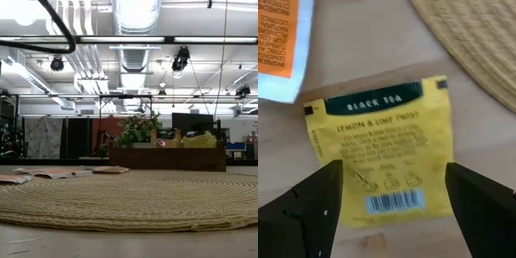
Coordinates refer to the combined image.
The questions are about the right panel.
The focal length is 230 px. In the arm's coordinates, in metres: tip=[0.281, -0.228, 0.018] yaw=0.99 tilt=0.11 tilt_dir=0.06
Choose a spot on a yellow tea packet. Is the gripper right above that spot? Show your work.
Yellow tea packet: pixel (381, 150)
Spot straight below the gripper: (395, 164)
Offset right in the image ≈ -0.007 m
Offset up in the image ≈ 0.007 m
Image right, in the arm's axes = (cos(yaw), sin(yaw)) = (cos(0.99), sin(0.99)) = (0.549, 0.836)
Image up, in the arm's axes = (-sin(yaw), cos(yaw)) = (-0.836, 0.549)
Move = offset right * image right + offset up * image up = -0.007 * (0.549, 0.836) + 0.007 * (-0.836, 0.549) = (-0.010, -0.002) m
Goal = tip + move = (0.281, -0.228) + (-0.010, -0.002) = (0.271, -0.230) m
Distance to move = sqrt((-0.010)^2 + (-0.002)^2) = 0.010 m
Lined up (within 0.02 m)? 0.010 < 0.02, so yes
